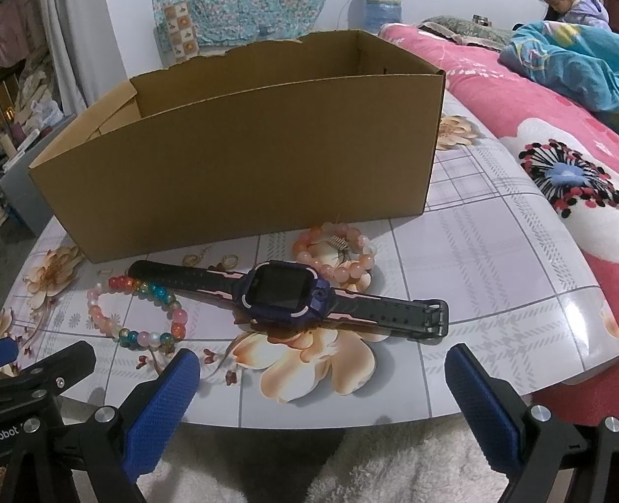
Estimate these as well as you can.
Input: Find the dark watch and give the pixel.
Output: (283, 291)
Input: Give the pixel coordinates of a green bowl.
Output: The camera can't see the green bowl from here.
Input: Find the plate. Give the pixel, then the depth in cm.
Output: I can't find the plate in this picture.
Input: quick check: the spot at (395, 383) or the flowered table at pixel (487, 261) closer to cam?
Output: the spot at (395, 383)
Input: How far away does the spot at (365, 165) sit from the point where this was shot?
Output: 19.1 cm
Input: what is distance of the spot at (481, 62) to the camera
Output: 48.3 cm
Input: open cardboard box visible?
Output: yes
